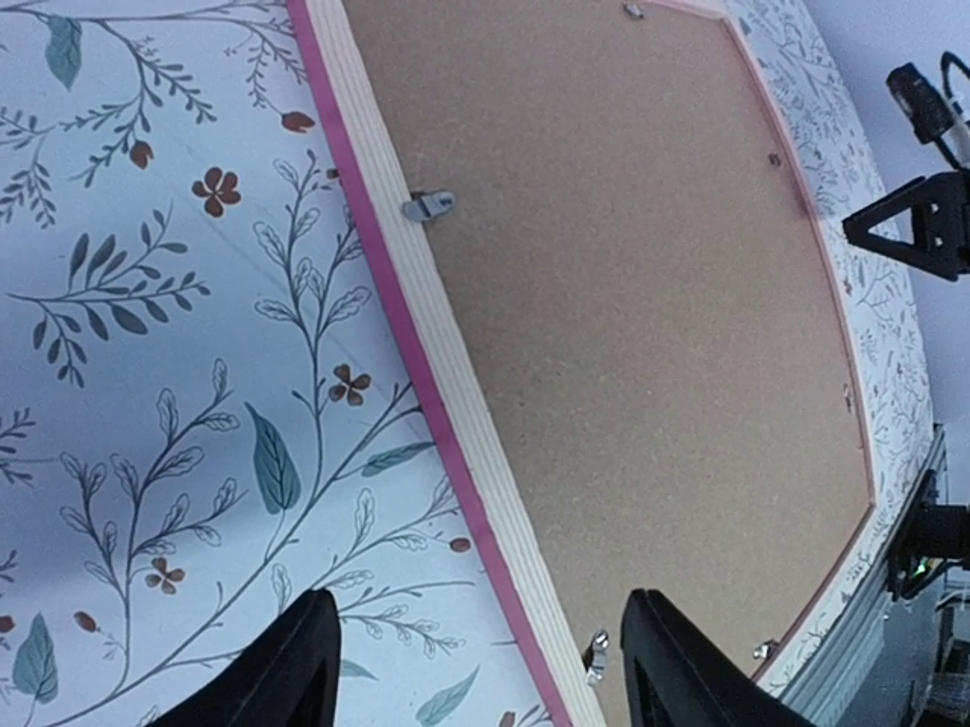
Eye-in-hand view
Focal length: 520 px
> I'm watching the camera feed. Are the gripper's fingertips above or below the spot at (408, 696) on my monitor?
above
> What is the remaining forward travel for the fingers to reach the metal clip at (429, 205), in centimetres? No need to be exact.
11 centimetres
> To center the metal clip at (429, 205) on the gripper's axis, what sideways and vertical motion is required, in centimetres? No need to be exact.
2 centimetres left; 6 centimetres up
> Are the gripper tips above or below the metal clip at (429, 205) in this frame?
below
